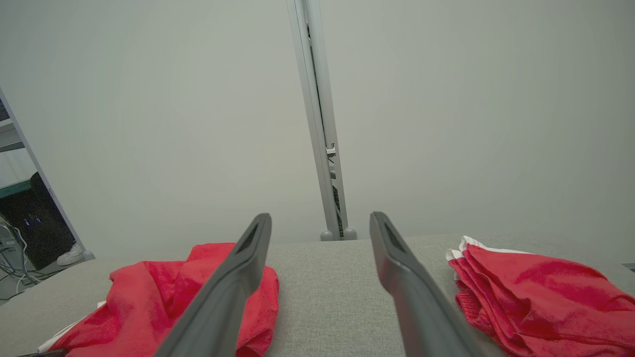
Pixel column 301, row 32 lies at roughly 58.8 centimetres from the camera.
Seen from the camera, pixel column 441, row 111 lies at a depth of 59.0 centimetres.
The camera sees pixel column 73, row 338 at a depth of 24.6 centimetres.
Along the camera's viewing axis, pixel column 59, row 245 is 125.3 centimetres out.
